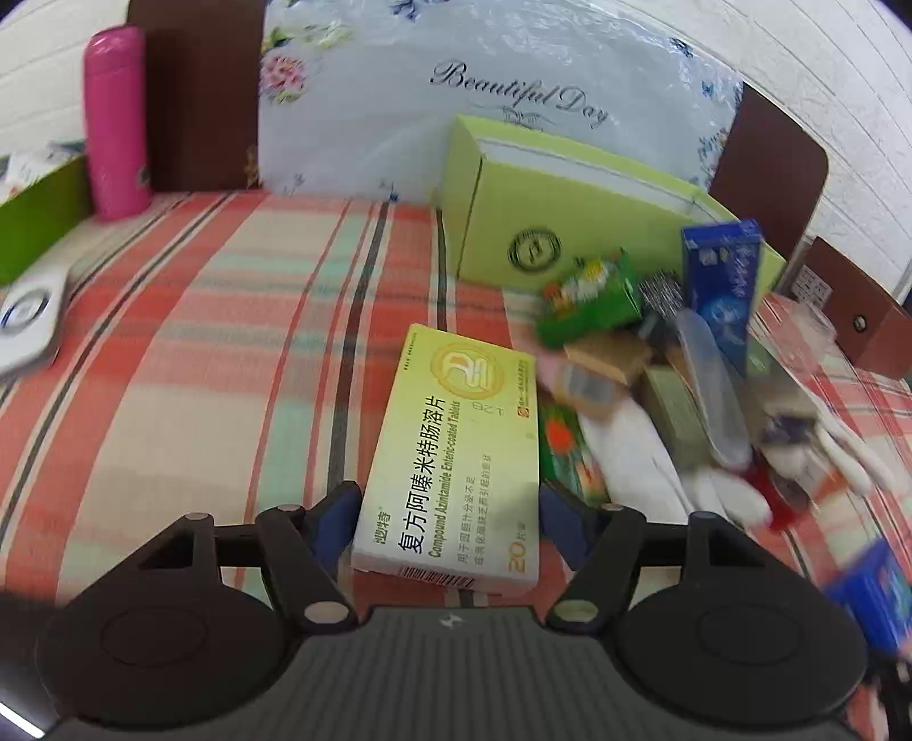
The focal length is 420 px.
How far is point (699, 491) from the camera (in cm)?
18.1
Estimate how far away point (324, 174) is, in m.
0.36
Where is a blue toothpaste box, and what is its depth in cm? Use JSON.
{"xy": [724, 280], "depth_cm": 23.9}
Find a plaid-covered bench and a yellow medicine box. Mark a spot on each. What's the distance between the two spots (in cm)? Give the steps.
Plaid-covered bench: pixel (228, 342), depth ~ 20.1 cm
Yellow medicine box: pixel (456, 451), depth ~ 14.2 cm
Offset across the image ~ 12.7 cm
Depth offset = 20.1 - 14.2 = 5.9 cm
Distance = sqrt(offset across the image**2 + depth offset**2) = sqrt(12.7**2 + 5.9**2) = 14.0 cm
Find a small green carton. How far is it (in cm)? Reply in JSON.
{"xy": [593, 302], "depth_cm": 22.2}
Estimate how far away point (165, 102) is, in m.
0.27
